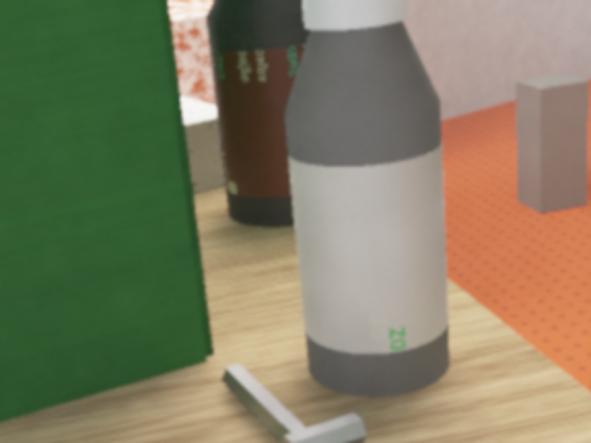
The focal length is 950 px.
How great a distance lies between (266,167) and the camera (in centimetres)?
44.5

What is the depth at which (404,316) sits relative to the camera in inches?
11.29

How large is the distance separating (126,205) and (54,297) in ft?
0.122

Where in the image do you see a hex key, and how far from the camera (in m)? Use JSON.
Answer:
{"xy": [287, 427], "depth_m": 0.266}

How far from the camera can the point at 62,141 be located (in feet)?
0.931

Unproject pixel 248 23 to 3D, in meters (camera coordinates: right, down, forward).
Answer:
(-0.021, -0.088, 0.425)

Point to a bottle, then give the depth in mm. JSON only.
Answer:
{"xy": [367, 190], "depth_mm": 273}

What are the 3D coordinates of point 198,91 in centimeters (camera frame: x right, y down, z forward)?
(-16.7, -22.4, 163.5)

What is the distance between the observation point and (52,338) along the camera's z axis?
29.8 centimetres

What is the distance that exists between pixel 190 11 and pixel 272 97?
4.153 feet

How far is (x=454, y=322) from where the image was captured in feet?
1.117

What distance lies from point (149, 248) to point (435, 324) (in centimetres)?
9.4

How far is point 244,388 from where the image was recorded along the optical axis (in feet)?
0.955

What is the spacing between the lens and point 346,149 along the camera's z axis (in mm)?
270

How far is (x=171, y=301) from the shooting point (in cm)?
31.4
